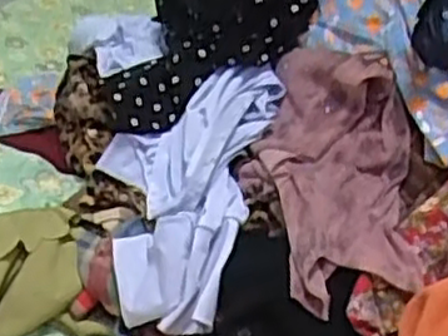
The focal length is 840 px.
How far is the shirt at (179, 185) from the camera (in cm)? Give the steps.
Endpoints: (217, 72), (140, 325)
Physical size ≈ 26.8 cm
Size in pixels = √((217 - 140)² + (325 - 72)²) = 264 px
Distance from the camera = focal length · physical size / size in pixels = 840 · 26.8 / 264 = 85.3 cm
